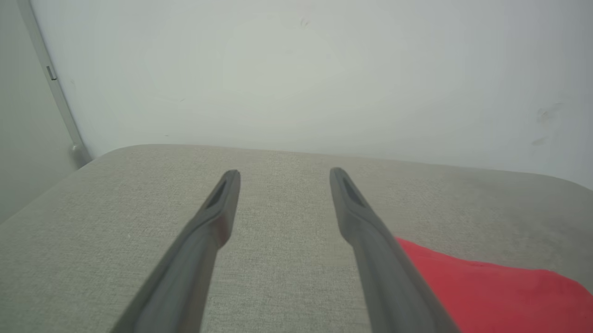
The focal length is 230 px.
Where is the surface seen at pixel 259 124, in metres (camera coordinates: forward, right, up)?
(0.655, -0.102, 0.099)

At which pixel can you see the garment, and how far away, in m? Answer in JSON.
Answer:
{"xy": [500, 296], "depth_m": 0.240}

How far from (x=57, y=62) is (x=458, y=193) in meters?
1.01

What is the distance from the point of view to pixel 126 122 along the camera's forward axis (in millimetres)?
663

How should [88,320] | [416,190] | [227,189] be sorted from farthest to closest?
[416,190]
[88,320]
[227,189]

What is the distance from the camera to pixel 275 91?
0.61 m

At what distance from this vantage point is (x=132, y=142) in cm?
69.6

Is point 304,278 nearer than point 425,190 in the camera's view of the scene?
Yes

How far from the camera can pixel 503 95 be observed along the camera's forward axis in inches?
23.64

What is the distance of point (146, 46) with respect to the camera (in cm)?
56.1

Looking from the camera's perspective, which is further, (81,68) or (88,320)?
(81,68)

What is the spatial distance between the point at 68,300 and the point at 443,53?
0.79 metres

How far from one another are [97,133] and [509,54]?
118.4 centimetres

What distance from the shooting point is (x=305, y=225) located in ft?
0.98

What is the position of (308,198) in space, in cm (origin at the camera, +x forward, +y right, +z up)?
(34.7, 2.0, -6.0)

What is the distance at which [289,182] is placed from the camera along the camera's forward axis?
1.251 feet

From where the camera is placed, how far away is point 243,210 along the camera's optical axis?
313 millimetres

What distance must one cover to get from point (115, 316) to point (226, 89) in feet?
1.74
